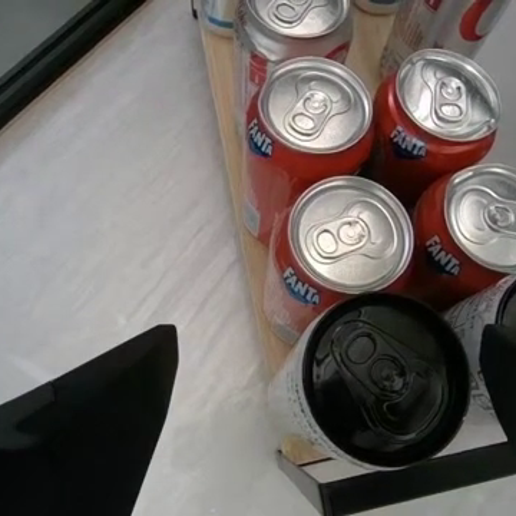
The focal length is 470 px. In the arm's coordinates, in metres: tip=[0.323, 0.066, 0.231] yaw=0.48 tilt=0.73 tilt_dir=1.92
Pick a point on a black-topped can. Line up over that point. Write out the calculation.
Black-topped can: pixel (369, 389)
Spot straight below the gripper: (300, 368)
Error right in the image: about 0.022 m
Error up in the image: about -0.006 m
Image right, in the arm's axes = (cos(yaw), sin(yaw)) = (cos(0.48), sin(0.48)) = (0.887, 0.462)
Image up, in the arm's axes = (-sin(yaw), cos(yaw)) = (-0.462, 0.887)
Move = error right * image right + error up * image up = 0.022 * (0.887, 0.462) + (-0.006) * (-0.462, 0.887) = (0.022, 0.005) m
Goal = tip + move = (0.323, 0.066) + (0.022, 0.005) = (0.345, 0.071) m
Length of the move = sqrt(0.022^2 + 0.005^2) = 0.023 m
Lined up before the move (within 0.02 m)? 0.023 >= 0.02, so no
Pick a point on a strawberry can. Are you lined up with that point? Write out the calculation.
Strawberry can: pixel (340, 250)
Spot straight below the gripper: (300, 368)
Error right in the image: about 0.022 m
Error up in the image: about 0.054 m
Image right, in the arm's axes = (cos(yaw), sin(yaw)) = (cos(0.48), sin(0.48)) = (0.887, 0.462)
Image up, in the arm's axes = (-sin(yaw), cos(yaw)) = (-0.462, 0.887)
Move = error right * image right + error up * image up = 0.022 * (0.887, 0.462) + 0.054 * (-0.462, 0.887) = (-0.005, 0.058) m
Goal = tip + move = (0.323, 0.066) + (-0.005, 0.058) = (0.318, 0.124) m
Length of the move = sqrt((-0.005)^2 + 0.058^2) = 0.058 m
Lined up (within 0.02 m)? 0.058 >= 0.02, so no
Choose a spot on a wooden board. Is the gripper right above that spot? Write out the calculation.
Wooden board: pixel (371, 26)
Spot straight below the gripper: (300, 368)
Error right in the image: about 0.087 m
Error up in the image: about 0.311 m
Image right, in the arm's axes = (cos(yaw), sin(yaw)) = (cos(0.48), sin(0.48)) = (0.887, 0.462)
Image up, in the arm's axes = (-sin(yaw), cos(yaw)) = (-0.462, 0.887)
Move = error right * image right + error up * image up = 0.087 * (0.887, 0.462) + 0.311 * (-0.462, 0.887) = (-0.067, 0.316) m
Goal = tip + move = (0.323, 0.066) + (-0.067, 0.316) = (0.256, 0.382) m
Length of the move = sqrt((-0.067)^2 + 0.316^2) = 0.323 m
Lined up (within 0.02 m)? 0.323 >= 0.02, so no
